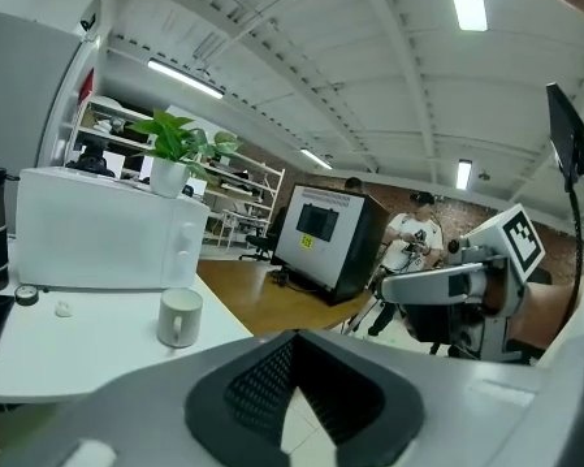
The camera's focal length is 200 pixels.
estimated depth of the mug at (x=178, y=318) - 1.0 ft
estimated depth of the spot at (x=280, y=104) - 10.7 ft
estimated depth of the spot at (x=372, y=134) - 10.9 ft
estimated depth of the spot at (x=285, y=104) - 10.6 ft
estimated depth of the spot at (x=173, y=99) - 10.3 ft
estimated depth of the spot at (x=155, y=237) - 1.4 ft
estimated depth of the spot at (x=276, y=271) - 3.2 ft
